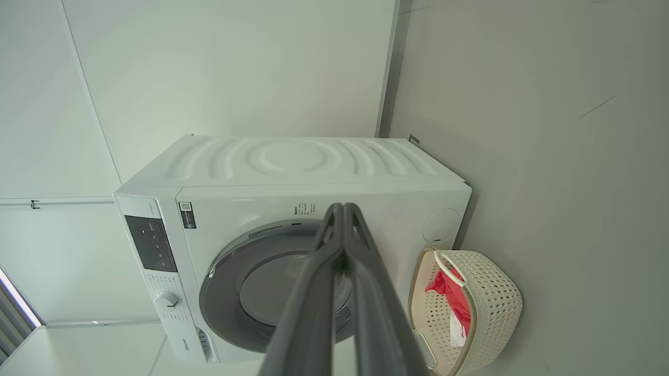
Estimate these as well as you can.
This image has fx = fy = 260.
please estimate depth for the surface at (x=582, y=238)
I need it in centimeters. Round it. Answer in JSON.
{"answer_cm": 40}

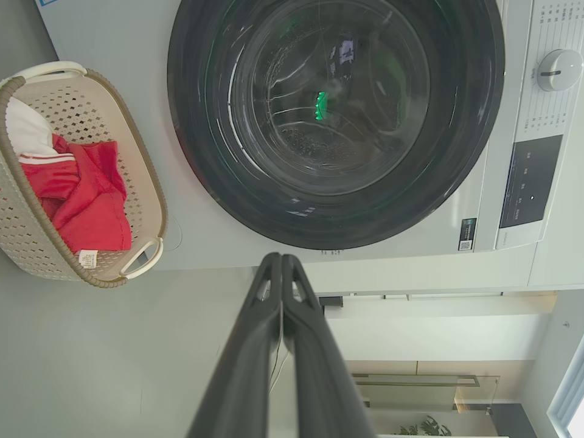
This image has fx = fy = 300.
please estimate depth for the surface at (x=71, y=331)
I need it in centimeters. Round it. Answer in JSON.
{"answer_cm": 47}

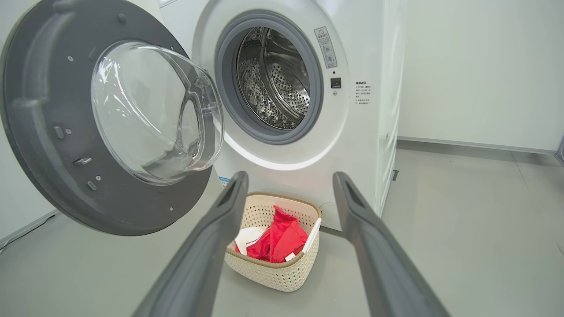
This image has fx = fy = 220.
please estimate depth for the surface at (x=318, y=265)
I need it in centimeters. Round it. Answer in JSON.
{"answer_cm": 61}

